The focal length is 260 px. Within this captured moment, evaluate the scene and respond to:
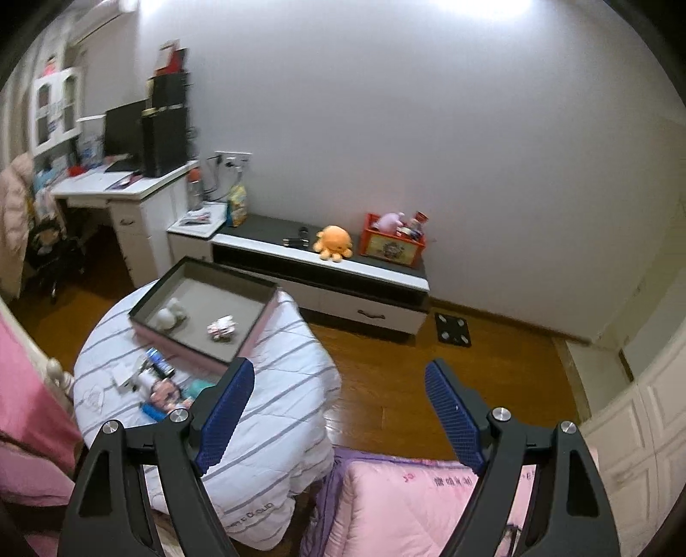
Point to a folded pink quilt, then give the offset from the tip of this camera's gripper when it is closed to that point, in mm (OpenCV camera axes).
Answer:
[407, 506], offset (157, 443, 305)

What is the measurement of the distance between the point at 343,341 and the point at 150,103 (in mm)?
1735

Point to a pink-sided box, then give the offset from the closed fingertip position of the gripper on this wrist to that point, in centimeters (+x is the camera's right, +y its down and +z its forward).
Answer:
(253, 339), offset (-16.8, 5.5, 37.1)

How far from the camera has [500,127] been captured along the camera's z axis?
39.71 inches

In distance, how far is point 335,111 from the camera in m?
1.120

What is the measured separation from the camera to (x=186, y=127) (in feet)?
3.669

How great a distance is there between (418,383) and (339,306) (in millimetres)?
606

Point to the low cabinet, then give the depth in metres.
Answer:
(322, 266), 1.294 metres

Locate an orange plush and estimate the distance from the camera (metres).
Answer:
[333, 242], 1.295 metres

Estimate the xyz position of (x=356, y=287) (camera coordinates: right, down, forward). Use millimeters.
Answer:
(95, -28, 1378)

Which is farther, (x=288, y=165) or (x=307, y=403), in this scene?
(x=288, y=165)

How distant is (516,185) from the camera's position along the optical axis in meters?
1.195

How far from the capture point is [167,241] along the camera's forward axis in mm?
1285

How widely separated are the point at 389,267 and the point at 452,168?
66.5 centimetres

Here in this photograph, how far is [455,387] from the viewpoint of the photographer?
0.088m

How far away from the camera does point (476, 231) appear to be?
143.5 centimetres

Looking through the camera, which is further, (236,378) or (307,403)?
(307,403)

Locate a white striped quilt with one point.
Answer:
(275,407)

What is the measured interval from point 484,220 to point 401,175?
0.581 m

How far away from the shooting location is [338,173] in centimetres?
134.9

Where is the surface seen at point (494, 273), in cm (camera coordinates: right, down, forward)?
(108.7, -13.6, 160.0)

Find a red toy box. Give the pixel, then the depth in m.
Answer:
(392, 247), 1.355 m
